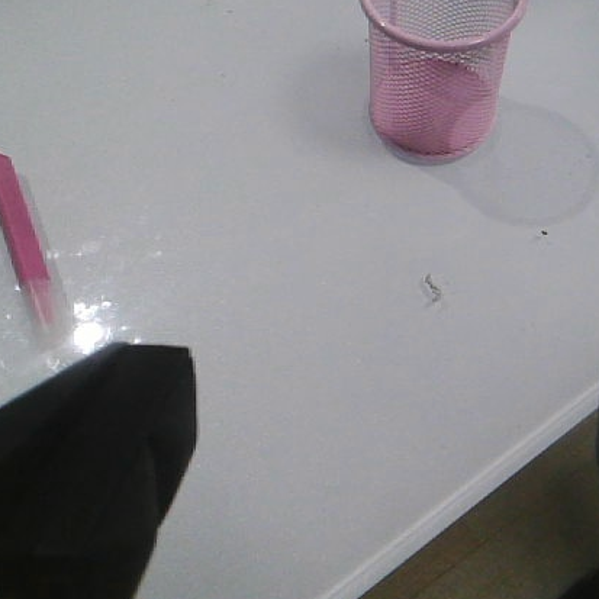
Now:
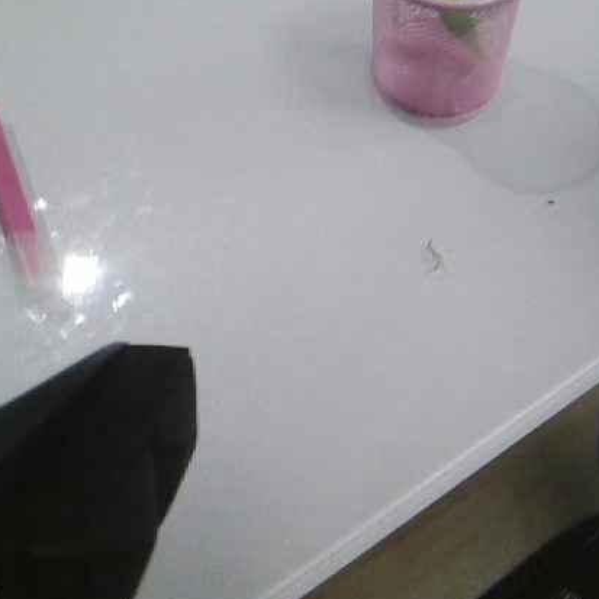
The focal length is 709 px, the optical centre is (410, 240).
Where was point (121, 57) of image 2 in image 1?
[129, 110]
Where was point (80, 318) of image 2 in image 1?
hidden
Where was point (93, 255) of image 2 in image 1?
[105, 301]
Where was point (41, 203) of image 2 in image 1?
[54, 251]
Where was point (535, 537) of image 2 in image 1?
[552, 581]
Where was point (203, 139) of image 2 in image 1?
[209, 184]
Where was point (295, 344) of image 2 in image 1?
[301, 378]
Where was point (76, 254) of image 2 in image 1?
[88, 300]
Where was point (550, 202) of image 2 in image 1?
[543, 233]
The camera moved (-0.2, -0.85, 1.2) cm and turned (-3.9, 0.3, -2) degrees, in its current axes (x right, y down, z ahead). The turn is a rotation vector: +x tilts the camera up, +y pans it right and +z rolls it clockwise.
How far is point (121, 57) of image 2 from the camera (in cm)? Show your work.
In image 1: (129, 110)
Lens distortion: small
With the camera's turn undone = (129, 110) rotated by (3.9, -0.3, 2) degrees = (126, 49)
Shift in y = 49 - 57 = -8 px, too small to triangulate
Depth by eye ≈ 43.2 cm
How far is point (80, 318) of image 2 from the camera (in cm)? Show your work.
In image 1: hidden, so can't triangulate
Depth by eye ≈ 35.8 cm
